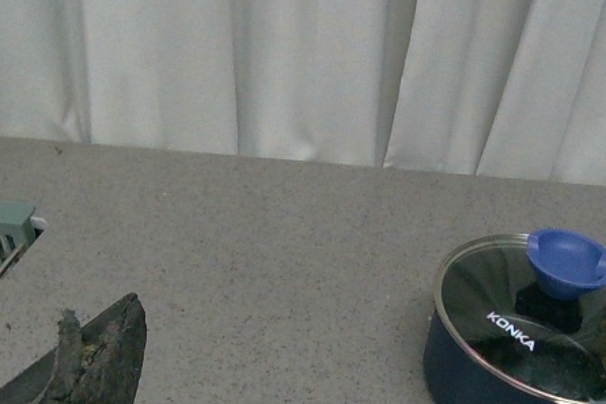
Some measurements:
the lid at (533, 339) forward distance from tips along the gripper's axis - 189 mm
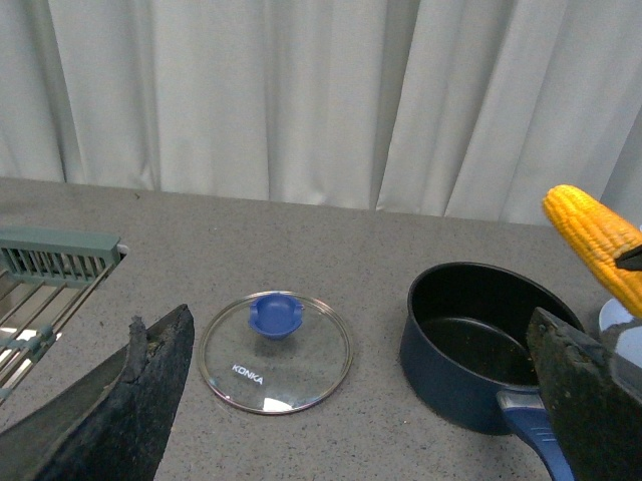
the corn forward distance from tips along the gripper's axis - 173 mm
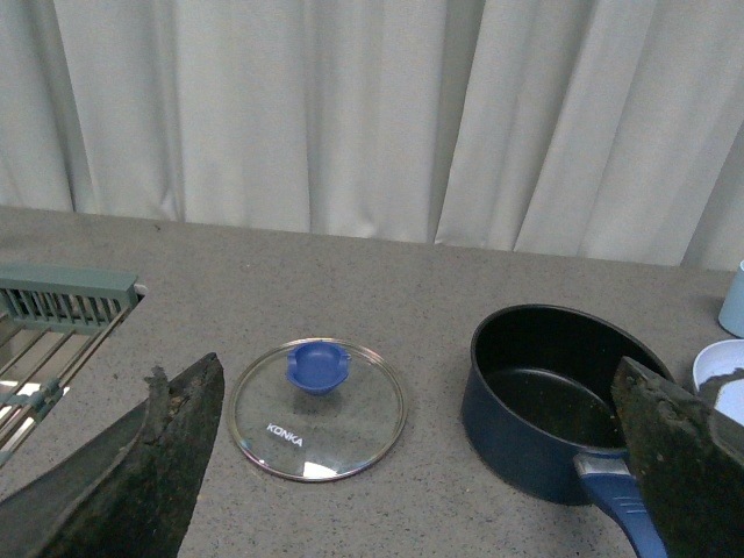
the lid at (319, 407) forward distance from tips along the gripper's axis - 248 mm
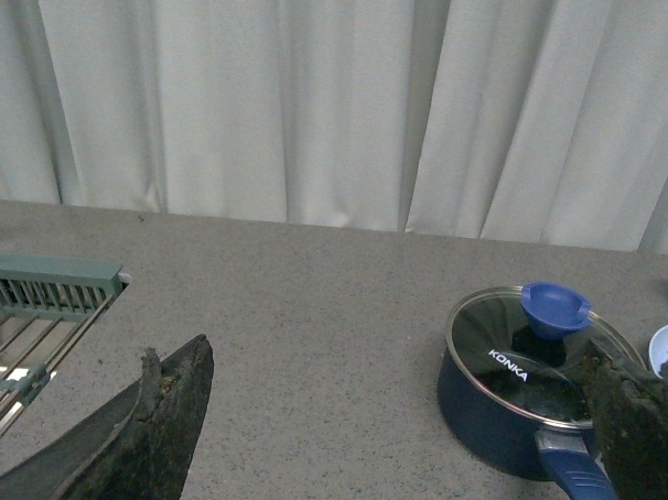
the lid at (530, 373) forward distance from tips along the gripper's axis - 187 mm
